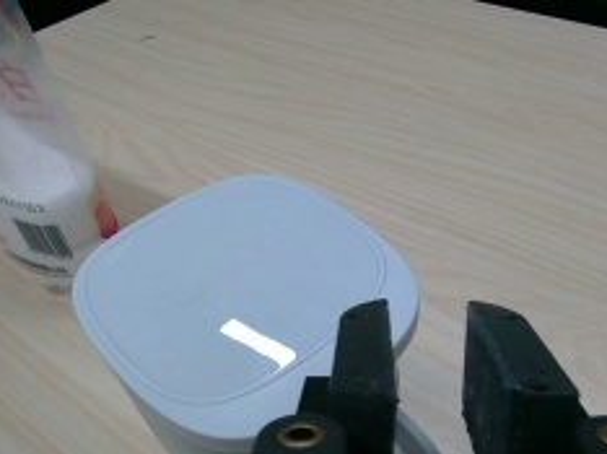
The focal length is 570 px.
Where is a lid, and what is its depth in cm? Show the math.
Position in the image: (219, 286)
Edges: (118, 375), (366, 227)
Size in pixels = sqrt((366 - 118)^2 + (375 - 227)^2) = 289 px
Real size ≈ 7.3 cm
Depth = focal length * real size / size in pixels = 570 * 7.3 / 289 = 14.4 cm
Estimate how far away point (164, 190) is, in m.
0.36
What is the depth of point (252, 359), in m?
0.13
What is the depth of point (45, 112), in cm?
23.0
